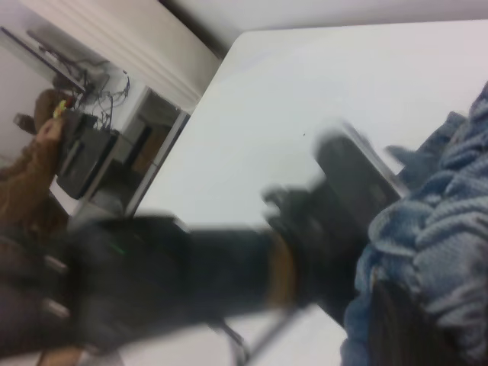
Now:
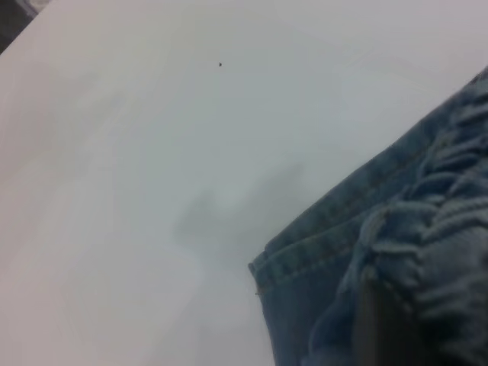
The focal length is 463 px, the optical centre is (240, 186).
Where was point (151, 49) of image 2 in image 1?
[265, 132]
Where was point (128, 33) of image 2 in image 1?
[250, 124]
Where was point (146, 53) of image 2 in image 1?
[262, 135]
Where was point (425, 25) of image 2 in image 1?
[425, 92]
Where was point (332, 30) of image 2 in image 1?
[371, 103]
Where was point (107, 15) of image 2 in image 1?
[235, 113]
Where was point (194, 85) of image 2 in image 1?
[293, 152]
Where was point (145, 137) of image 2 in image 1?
[267, 189]
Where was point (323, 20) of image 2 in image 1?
[366, 97]
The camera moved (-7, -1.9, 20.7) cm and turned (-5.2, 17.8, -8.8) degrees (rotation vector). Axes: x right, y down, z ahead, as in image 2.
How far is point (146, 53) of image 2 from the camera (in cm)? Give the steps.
Same point in image 1: (262, 135)
Lens distortion: small
With the camera's turn undone = (262, 135) rotated by (5.2, -17.8, 8.8) degrees = (126, 82)
Disparity in y = 82 - 53 = 29 px
Pixels from centre = 82 - 186 = -104 px
Depth = (focal length * move down - pixels from centre * move ahead) / disparity = (463 * (-1.9) - (-104) * 20.7) / 29 = (-879.7 - (-2152.8)) / 29 = 1273.1 / 29 = 43.9 cm
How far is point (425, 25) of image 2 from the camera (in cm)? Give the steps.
Same point in image 1: (425, 92)
Lens distortion: small
With the camera's turn undone = (425, 92) rotated by (5.2, -17.8, 8.8) degrees = (289, 73)
Disparity in x = 289 - 425 = -136 px
Pixels from centre = 289 - 240 = 49 px
Depth = (focal length * move right - pixels from centre * move ahead) / disparity = (463 * (-7) - 49 * 20.7) / (-136) = (-3241 - 1014.3) / (-136) = -4255.3 / (-136) = 31.3 cm
